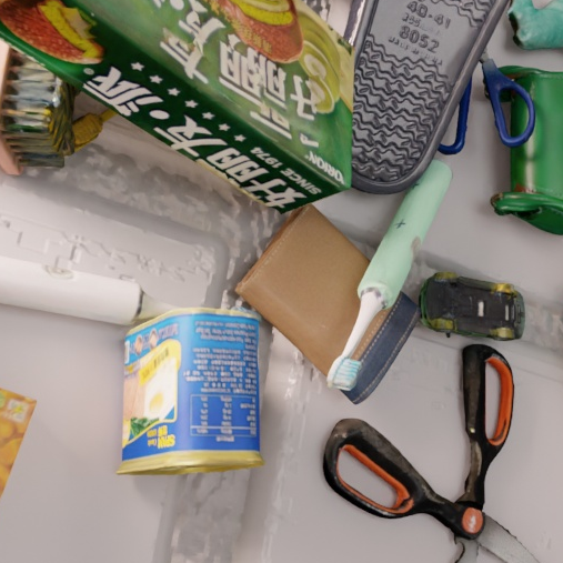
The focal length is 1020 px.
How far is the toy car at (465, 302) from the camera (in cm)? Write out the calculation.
Opposite edges: (418, 300), (525, 311)
Physical span ≈ 7.8 cm
Span in pixels = √((525 − 418)² + (311 − 300)²) = 108 px
Distance from the camera = focal length × physical span / span in pixels = 1020 × 7.8 / 108 = 73.7 cm
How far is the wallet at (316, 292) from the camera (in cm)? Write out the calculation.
Opposite edges: (268, 244), (393, 363)
Physical span ≈ 11.5 cm
Span in pixels = √((393 − 268)² + (363 − 244)²) = 173 px
Distance from the camera = focal length × physical span / span in pixels = 1020 × 11.5 / 173 = 67.8 cm
